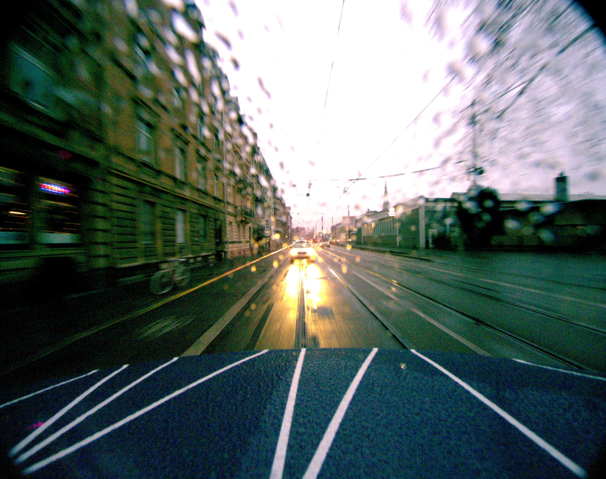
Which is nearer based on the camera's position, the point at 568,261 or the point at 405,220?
the point at 568,261

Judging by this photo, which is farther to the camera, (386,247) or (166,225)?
(386,247)

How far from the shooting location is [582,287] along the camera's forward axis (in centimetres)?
620

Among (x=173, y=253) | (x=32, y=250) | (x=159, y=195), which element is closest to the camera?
(x=32, y=250)

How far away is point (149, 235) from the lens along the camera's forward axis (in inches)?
382

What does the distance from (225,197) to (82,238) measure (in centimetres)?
1271

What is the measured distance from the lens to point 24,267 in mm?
5283

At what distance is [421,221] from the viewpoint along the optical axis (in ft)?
77.7

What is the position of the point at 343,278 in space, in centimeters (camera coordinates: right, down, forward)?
(162, 152, 885)

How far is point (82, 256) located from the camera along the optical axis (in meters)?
6.68

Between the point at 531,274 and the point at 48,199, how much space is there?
16.2 m

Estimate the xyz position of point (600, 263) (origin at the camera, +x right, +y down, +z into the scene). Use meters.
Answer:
(13.16, 0.98, 9.45)

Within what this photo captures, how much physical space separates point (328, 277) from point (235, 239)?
14449 millimetres

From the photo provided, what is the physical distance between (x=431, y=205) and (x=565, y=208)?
9727mm

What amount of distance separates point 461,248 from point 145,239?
22.2 meters

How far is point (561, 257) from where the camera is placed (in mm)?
11963

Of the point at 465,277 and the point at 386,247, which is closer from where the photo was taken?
the point at 465,277

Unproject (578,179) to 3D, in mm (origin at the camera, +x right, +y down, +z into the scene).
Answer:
(10029, -2256, 7776)

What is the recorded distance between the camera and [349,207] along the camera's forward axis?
192 feet

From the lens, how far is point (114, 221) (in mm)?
7682

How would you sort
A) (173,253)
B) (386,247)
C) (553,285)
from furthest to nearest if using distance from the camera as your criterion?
(386,247) > (173,253) > (553,285)

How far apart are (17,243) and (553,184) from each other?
32565mm

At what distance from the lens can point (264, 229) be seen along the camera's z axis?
1223 inches
